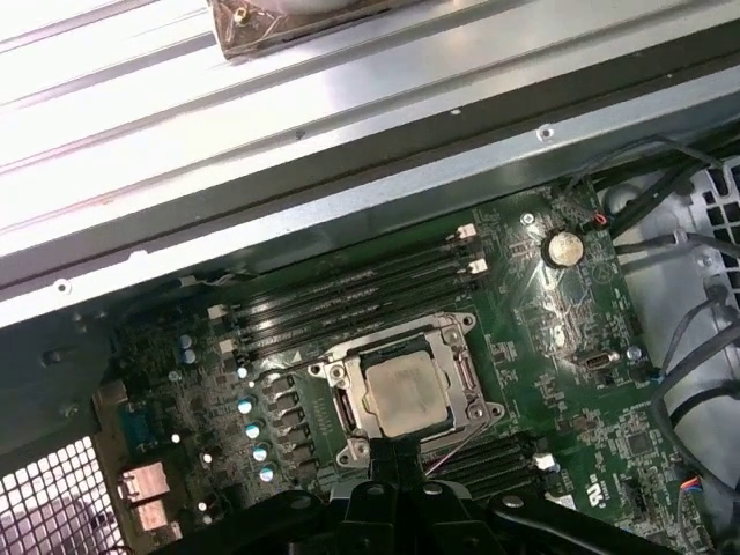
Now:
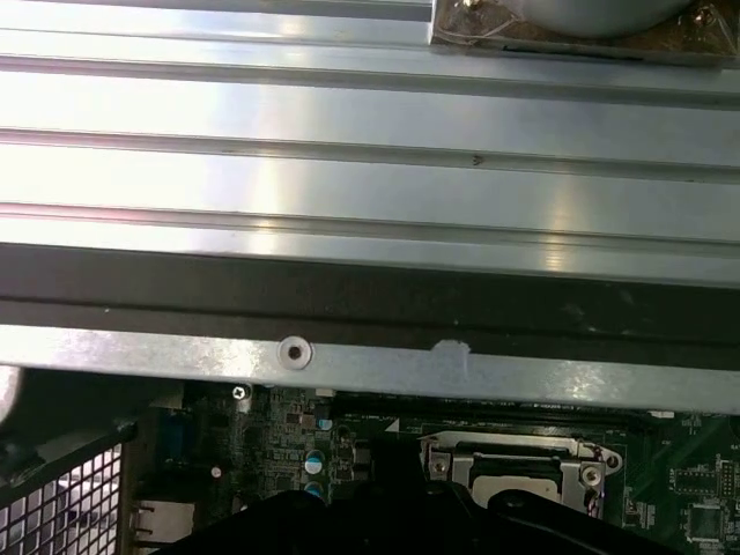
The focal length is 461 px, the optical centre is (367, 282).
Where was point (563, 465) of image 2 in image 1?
[428, 336]
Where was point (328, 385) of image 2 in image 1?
[86, 298]
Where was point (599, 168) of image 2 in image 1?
[391, 104]
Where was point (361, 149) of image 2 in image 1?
[205, 161]
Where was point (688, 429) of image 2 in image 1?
[516, 275]
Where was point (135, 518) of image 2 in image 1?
[123, 488]
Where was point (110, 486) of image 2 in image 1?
[90, 467]
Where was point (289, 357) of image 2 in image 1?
[60, 292]
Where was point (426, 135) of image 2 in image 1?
[249, 131]
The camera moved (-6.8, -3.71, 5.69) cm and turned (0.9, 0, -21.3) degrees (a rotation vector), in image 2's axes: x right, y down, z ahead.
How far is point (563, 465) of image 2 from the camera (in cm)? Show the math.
Match in image 1: (428, 336)
Lens distortion: small
Corrected for the turn = (428, 336) rotated by (-0.9, 0, 21.3) degrees = (403, 362)
Disparity in x = 403 − 563 = -160 px
Pixels from centre = 403 − 367 = 36 px
Depth = (focal length × move right − pixels from centre × move ahead) ÷ disparity = (461 × (-6.8) − 36 × 5.69) ÷ (-160) = (-3134.8 − 204.84) ÷ (-160) = -3339.64 ÷ (-160) = 20.9 cm
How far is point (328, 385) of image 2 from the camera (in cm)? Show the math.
Match in image 1: (86, 298)
Lens distortion: small
Corrected for the turn = (86, 298) rotated by (-0.9, 0, 21.3) degrees = (98, 202)
Disparity in x = 98 − 328 = -230 px
Pixels from centre = 98 − 367 = -269 px
Depth = (focal length × move right − pixels from centre × move ahead) ÷ disparity = (461 × (-6.8) − (-269) × 5.69) ÷ (-230) = (-3134.8 − (-1530.61)) ÷ (-230) = -1604.19 ÷ (-230) = 7.0 cm
